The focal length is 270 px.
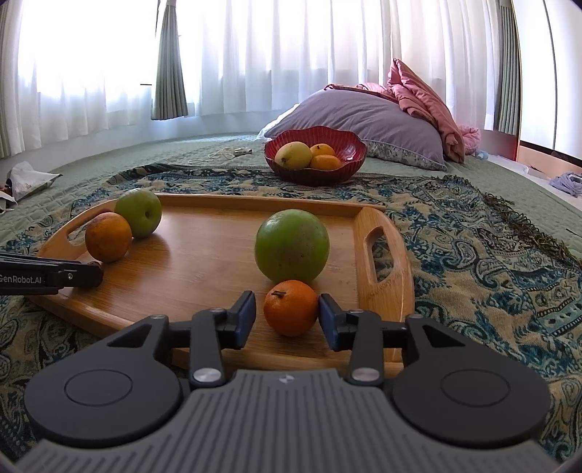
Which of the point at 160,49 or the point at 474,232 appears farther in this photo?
the point at 160,49

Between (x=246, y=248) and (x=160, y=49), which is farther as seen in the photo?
(x=160, y=49)

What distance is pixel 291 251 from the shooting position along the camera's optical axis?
189mm

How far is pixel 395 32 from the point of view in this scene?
46.74 inches

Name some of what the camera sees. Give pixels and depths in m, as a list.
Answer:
- small mandarin (291, 307): 0.130 m
- patterned blanket (473, 233): 0.287 m

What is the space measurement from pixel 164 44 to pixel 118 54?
0.33m

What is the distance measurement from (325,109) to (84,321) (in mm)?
996

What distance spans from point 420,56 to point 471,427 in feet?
5.89

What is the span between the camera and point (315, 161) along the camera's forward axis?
1.744 ft

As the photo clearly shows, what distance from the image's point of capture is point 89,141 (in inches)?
43.72

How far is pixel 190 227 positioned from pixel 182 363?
0.710 feet

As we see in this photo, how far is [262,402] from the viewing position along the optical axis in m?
0.05

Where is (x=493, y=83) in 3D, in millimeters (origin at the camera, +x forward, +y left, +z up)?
(1131, -1275, 930)

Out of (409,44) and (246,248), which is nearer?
(246,248)

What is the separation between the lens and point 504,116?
3.784 feet

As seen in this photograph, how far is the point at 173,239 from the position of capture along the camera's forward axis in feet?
0.93

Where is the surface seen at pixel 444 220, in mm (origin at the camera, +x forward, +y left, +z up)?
(340, -221, 18)

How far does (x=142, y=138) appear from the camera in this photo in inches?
61.18
